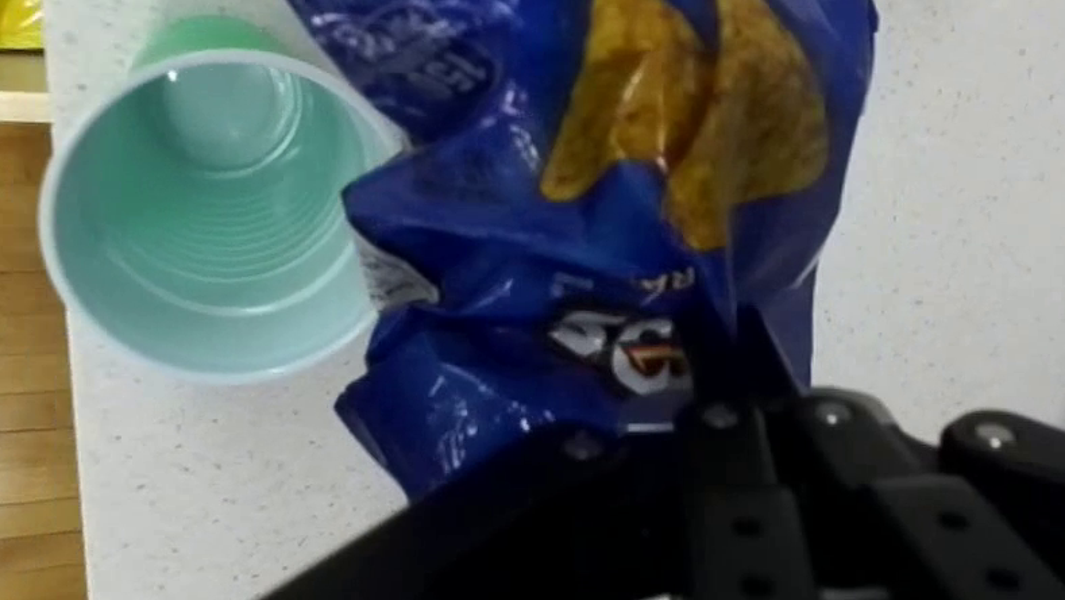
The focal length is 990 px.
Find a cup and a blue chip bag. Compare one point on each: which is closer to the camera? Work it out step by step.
Cup: pixel (199, 249), depth ≈ 30.3 cm
Blue chip bag: pixel (624, 91), depth ≈ 13.0 cm
Compare the depths: 13.0 < 30.3
Closer to the camera: blue chip bag
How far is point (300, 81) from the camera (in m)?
0.34
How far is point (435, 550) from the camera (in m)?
0.10
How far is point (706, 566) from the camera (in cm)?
9.3
